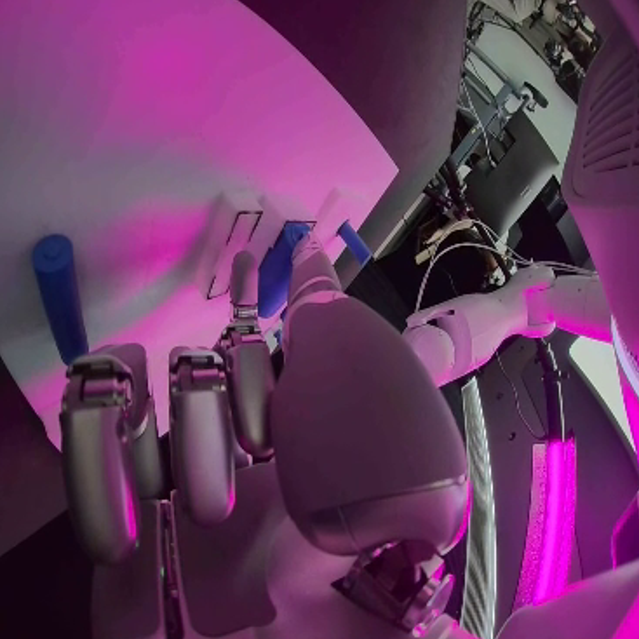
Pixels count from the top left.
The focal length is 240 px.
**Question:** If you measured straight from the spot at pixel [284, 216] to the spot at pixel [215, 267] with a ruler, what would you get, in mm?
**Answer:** 46 mm

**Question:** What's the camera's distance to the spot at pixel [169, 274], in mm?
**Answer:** 106 mm

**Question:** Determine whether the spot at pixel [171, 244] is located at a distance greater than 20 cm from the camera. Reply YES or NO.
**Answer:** NO

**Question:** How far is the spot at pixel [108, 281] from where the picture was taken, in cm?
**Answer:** 7.4 cm

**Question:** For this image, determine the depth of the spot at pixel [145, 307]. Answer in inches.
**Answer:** 4.1 in

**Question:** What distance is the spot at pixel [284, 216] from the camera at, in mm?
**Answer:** 128 mm

